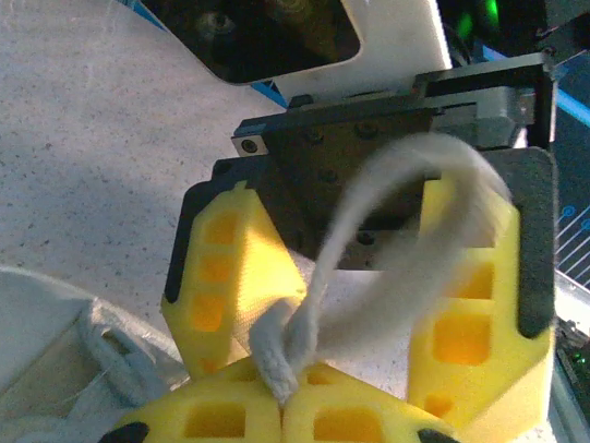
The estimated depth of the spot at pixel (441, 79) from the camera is 11.5 cm.
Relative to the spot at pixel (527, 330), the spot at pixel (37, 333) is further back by 4.3 cm.
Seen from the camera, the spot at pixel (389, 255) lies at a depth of 15.2 cm.
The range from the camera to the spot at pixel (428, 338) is 8.5 cm.
